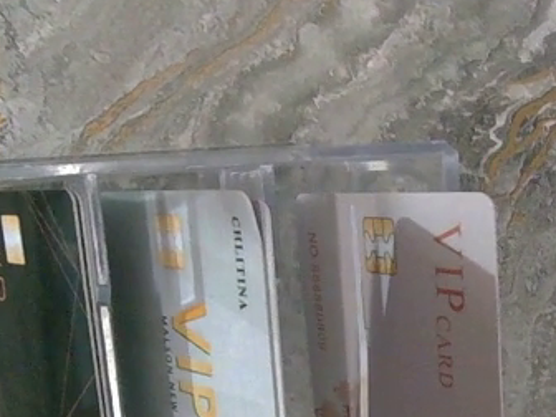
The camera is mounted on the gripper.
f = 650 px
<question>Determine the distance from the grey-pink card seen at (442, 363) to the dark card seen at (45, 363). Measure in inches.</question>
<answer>3.8</answer>
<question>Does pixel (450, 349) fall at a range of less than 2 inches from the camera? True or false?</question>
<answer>False</answer>
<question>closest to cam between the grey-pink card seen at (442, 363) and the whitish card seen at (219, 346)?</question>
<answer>grey-pink card</answer>
